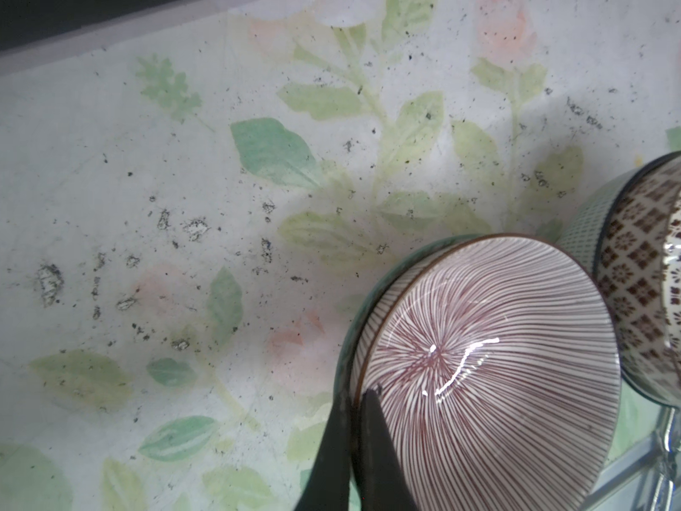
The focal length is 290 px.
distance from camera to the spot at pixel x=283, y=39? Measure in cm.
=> 15.5 cm
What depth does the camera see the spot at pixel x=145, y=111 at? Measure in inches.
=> 5.9 in
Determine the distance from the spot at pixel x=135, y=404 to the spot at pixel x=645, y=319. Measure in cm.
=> 22.7 cm
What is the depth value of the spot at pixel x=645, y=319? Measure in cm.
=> 10.0 cm
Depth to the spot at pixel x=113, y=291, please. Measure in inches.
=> 5.9 in
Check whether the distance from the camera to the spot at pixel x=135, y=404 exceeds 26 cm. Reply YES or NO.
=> NO
